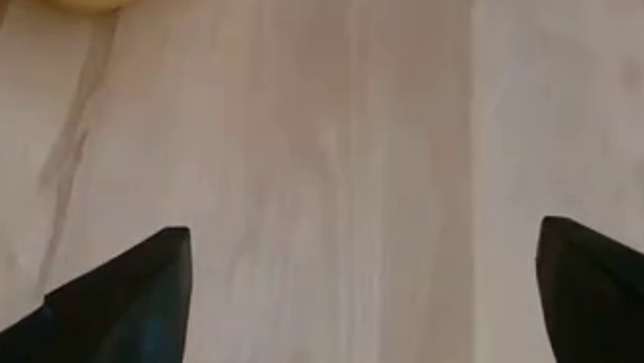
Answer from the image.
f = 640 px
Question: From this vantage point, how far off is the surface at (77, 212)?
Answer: 0.251 m

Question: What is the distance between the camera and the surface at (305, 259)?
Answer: 0.282 m

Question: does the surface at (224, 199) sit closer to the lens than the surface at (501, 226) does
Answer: Yes

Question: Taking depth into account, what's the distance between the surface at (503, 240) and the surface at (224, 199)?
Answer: 0.142 m

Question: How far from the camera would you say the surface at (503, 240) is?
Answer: 0.326 m

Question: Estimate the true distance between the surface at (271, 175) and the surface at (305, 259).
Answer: 0.041 m

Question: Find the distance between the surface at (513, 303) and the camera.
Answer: 0.315 m

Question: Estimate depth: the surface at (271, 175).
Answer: 0.289 m

